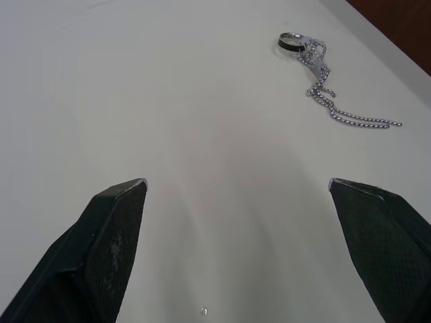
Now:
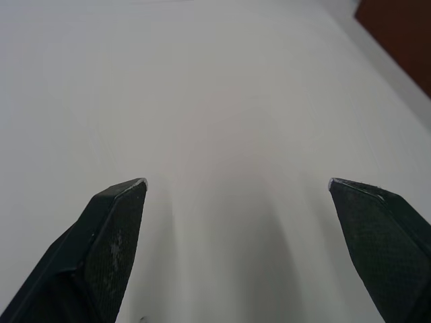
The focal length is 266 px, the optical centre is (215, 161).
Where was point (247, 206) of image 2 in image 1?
[265, 190]
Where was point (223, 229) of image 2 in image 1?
[249, 215]
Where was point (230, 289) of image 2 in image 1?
[269, 264]
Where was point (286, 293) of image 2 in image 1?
[315, 256]
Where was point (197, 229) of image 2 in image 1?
[228, 221]
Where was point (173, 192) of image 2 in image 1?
[197, 193]
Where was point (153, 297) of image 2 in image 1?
[209, 287]
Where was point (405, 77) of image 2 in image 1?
[379, 29]
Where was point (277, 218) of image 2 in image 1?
[293, 194]
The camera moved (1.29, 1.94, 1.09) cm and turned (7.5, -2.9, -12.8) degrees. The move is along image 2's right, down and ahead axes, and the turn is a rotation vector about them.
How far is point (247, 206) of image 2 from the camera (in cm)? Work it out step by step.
Match in image 1: (265, 190)
Lens distortion: small
Corrected for the turn = (265, 190) rotated by (-7.5, 2.9, 12.8) degrees = (269, 239)
Parallax in y = 239 − 206 = 33 px
Pixels from centre = 239 − 161 = 78 px
Depth = (focal length × move down − pixels from centre × move ahead) ÷ parallax = (266 × 1.94 − 78 × 1.09) ÷ 33 = (516.04 − 85.02) ÷ 33 = 431.02 ÷ 33 = 13.1 cm
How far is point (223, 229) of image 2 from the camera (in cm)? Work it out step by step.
Match in image 1: (249, 215)
Lens distortion: small
Corrected for the turn = (249, 215) rotated by (-7.5, 2.9, 12.8) degrees = (247, 261)
Parallax in y = 261 − 229 = 32 px
Pixels from centre = 261 − 161 = 100 px
Depth = (focal length × move down − pixels from centre × move ahead) ÷ parallax = (266 × 1.94 − 100 × 1.09) ÷ 32 = (516.04 − 109) ÷ 32 = 407.04 ÷ 32 = 12.7 cm
